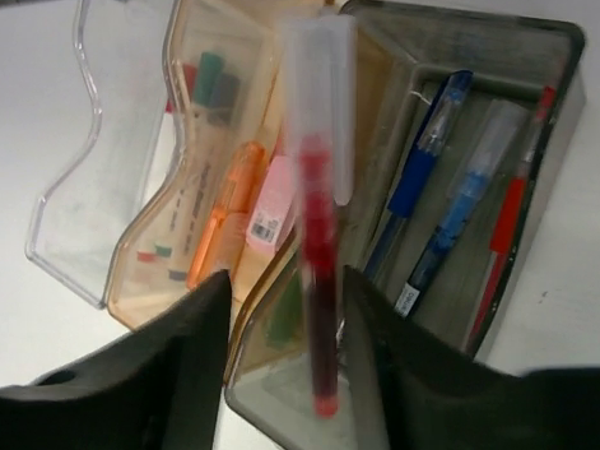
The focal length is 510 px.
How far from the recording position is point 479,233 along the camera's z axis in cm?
20.8

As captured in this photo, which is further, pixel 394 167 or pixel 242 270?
pixel 242 270

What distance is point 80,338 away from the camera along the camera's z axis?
14.55 inches

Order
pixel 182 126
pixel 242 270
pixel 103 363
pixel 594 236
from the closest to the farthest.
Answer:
1. pixel 103 363
2. pixel 594 236
3. pixel 182 126
4. pixel 242 270

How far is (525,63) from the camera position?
170 mm

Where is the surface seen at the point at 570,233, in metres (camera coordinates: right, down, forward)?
(0.105, 0.003, 0.193)

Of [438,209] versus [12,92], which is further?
[12,92]

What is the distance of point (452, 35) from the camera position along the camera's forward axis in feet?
0.57

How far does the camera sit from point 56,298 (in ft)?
1.28

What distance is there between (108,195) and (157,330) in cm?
28.3

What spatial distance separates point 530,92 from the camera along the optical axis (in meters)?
0.19

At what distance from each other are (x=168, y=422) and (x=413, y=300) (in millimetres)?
153

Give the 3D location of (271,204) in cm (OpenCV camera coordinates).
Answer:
(-1.4, -1.0, 25.5)

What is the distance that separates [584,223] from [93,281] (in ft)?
1.02

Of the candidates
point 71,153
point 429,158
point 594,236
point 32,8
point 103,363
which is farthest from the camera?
point 32,8

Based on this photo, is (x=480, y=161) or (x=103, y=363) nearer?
(x=103, y=363)

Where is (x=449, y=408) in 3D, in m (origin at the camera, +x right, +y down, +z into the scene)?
(0.013, 0.015, 0.042)

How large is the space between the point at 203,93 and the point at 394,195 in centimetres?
10.1

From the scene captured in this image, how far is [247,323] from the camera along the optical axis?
19.7 centimetres

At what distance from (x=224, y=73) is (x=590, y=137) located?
0.16 meters

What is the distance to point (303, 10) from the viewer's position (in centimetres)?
20.8

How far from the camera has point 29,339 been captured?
41.0cm

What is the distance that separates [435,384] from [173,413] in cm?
4.3
